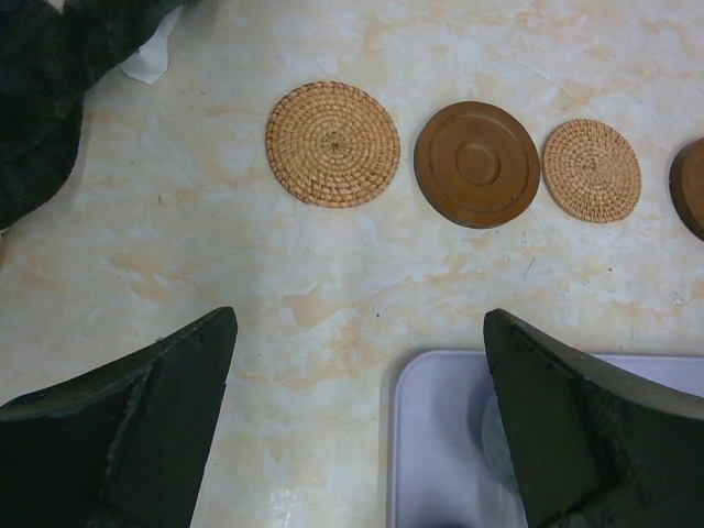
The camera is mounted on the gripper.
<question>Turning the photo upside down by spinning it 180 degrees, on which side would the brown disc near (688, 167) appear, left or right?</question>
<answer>left</answer>
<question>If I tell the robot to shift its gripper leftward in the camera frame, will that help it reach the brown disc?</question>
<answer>no</answer>
